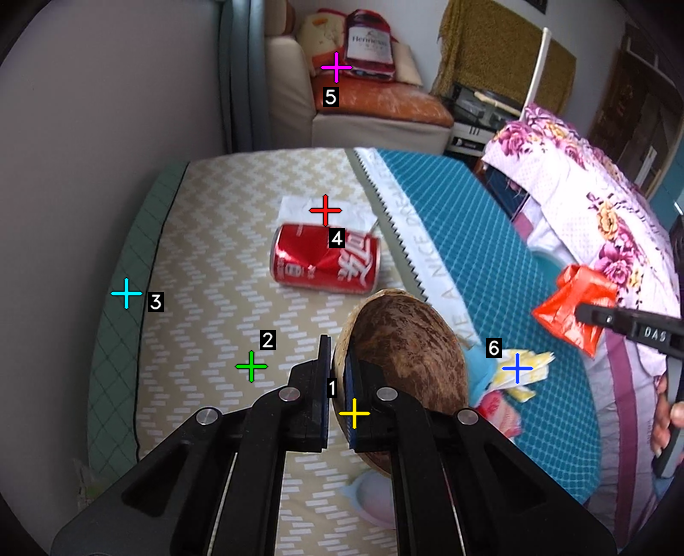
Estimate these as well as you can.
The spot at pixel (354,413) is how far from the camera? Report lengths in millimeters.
76
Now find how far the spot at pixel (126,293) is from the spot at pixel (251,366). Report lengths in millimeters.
180
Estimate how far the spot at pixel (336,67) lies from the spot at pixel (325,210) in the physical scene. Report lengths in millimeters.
1222
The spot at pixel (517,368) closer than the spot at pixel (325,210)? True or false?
true
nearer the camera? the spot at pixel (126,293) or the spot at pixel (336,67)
spot at pixel (126,293)
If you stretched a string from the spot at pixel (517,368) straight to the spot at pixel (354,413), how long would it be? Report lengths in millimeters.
185
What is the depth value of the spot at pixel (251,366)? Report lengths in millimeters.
211
